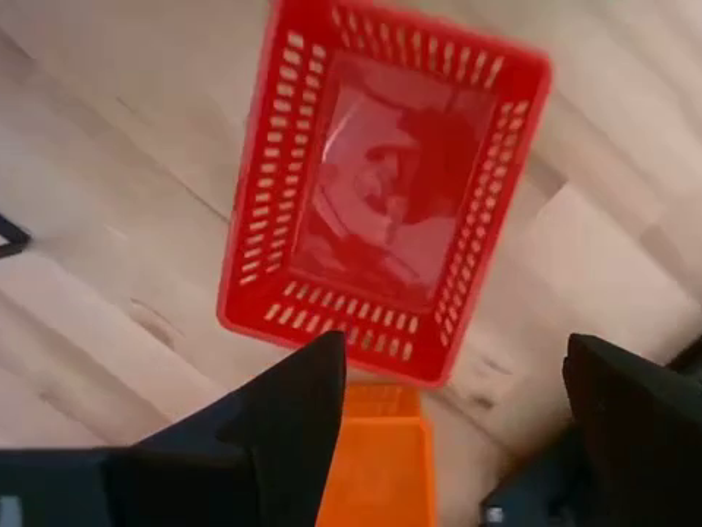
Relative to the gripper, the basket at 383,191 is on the left.
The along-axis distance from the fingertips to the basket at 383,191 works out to 16 cm.
